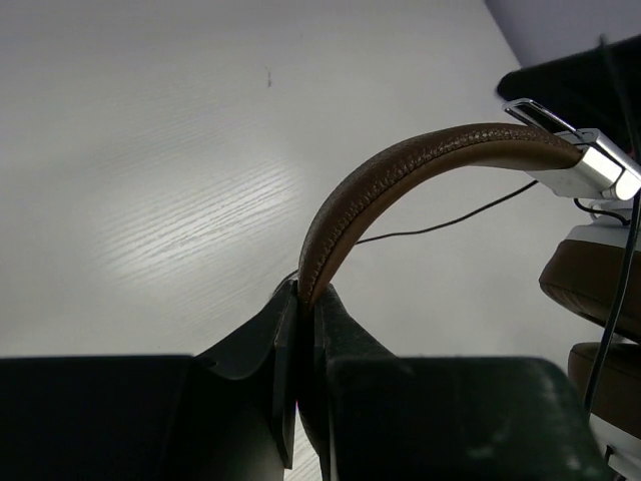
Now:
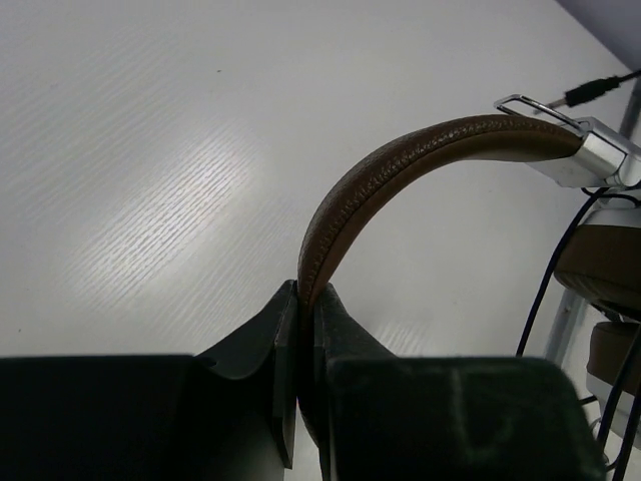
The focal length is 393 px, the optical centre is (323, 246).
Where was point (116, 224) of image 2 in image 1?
[238, 292]
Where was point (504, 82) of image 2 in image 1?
[536, 265]
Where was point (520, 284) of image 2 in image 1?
hidden
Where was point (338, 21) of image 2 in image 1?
[430, 182]
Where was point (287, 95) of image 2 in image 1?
[377, 231]
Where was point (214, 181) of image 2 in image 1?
hidden
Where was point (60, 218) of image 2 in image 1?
[205, 276]
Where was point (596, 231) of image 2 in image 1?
moved
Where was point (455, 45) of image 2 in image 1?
[509, 224]
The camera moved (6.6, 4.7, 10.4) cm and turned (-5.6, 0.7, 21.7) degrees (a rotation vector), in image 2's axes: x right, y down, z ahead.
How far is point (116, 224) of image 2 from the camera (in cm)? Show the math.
In image 1: (238, 292)
Lens distortion: small
With the camera's turn undone = (238, 292) rotated by (5.6, -0.7, -21.7) degrees = (250, 283)
Parallax in x = 250 − 116 = 134 px
Pixels from centre = 250 − 323 = -73 px
Depth = (focal length × move right − pixels from centre × move ahead) ÷ parallax = (393 × 6.6 − (-73) × 10.4) ÷ 134 = (2593.8 − (-759.2)) ÷ 134 = 3353 ÷ 134 = 25.0 cm
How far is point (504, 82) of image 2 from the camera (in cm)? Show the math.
In image 1: (536, 265)
Lens distortion: small
With the camera's turn undone = (536, 265) rotated by (5.6, -0.7, -21.7) degrees = (517, 148)
Parallax in y = 148 − 82 = 66 px
Pixels from centre = 148 − 246 = -98 px
Depth = (focal length × move down − pixels from centre × move ahead) ÷ parallax = (393 × 4.7 − (-98) × 10.4) ÷ 66 = (1847.1 − (-1019.2)) ÷ 66 = 2866.3 ÷ 66 = 43.4 cm
